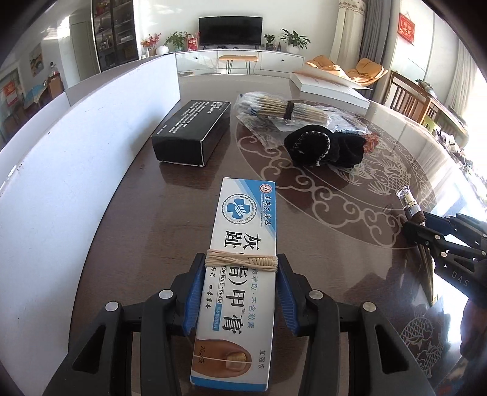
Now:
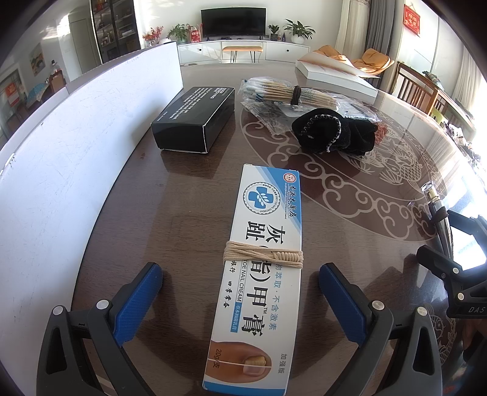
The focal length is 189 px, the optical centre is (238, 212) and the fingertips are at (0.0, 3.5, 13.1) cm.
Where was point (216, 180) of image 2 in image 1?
[212, 192]
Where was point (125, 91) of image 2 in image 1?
[126, 103]
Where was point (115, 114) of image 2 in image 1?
[117, 125]
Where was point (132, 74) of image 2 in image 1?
[134, 87]
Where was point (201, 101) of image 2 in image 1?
[198, 115]
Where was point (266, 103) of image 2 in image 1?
[260, 117]
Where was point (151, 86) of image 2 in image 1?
[150, 98]
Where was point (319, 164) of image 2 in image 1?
[309, 178]
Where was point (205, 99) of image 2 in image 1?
[203, 114]
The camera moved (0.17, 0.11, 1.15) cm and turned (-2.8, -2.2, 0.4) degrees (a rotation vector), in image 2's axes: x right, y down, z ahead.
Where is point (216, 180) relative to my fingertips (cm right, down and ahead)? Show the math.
In image 1: (212, 192)
Lens distortion: small
With the camera's turn undone = (212, 192) rotated by (2.8, 2.2, -0.4) degrees = (219, 183)
Disparity in x = 219 - 216 = 3 px, too small to triangulate
Depth ≈ 16.1 cm
Right of the camera = (x - centre x) · depth / focal length = (216 - 238) · 16.1 / 189 = -1.9 cm
Down from the camera = (y - centre y) · depth / focal length = (180 - 212) · 16.1 / 189 = -2.7 cm
From the fingertips = (right, down, depth) - fingertips = (-1.9, -2.7, 16.1) - (0.0, 3.5, 13.1) = (-1.9, -6.2, 3.0) cm
Between the fingers? no
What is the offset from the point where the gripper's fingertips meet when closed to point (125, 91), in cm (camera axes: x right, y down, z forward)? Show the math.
In image 1: (126, 103)
Lens distortion: too large to triangulate
Depth ≈ 14.4 cm
Right of the camera ≈ -12.1 cm
Down from the camera ≈ -12.9 cm
From the fingertips = (right, down, depth) - fingertips = (-12.1, -12.9, 14.4) - (0.0, 3.5, 13.1) = (-12.1, -16.4, 1.3) cm
Between the fingers? no
